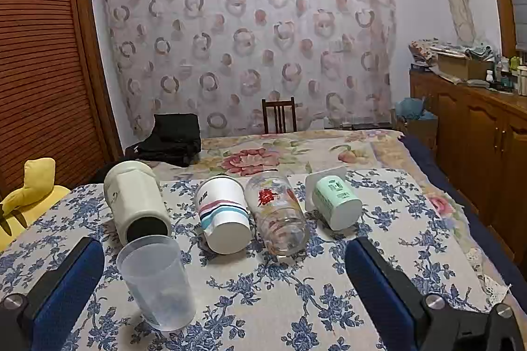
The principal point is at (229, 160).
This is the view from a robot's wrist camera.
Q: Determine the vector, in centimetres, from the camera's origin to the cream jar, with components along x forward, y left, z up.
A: (34.4, 10.7, -5.3)
